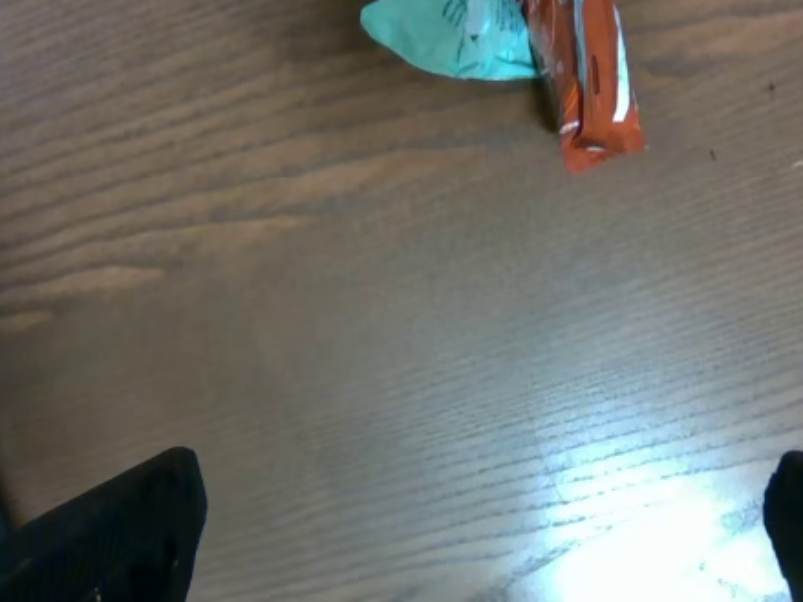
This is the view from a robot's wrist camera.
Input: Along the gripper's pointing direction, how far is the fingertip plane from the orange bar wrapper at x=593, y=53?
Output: 17.2 cm.
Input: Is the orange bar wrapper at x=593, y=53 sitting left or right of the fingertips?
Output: Right.
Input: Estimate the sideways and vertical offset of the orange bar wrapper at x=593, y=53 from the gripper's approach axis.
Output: Right 4.5 cm, up 4.8 cm.
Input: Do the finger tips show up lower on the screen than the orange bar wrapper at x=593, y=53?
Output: Yes.
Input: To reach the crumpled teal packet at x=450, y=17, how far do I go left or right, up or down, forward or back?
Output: Left 1.0 cm, up 6.0 cm, forward 17.4 cm.
